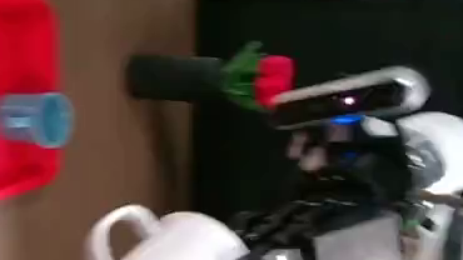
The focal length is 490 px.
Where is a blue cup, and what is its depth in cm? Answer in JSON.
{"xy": [39, 118], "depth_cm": 65.8}
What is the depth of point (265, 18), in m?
1.328
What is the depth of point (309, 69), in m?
1.328
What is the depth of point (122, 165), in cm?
103.2
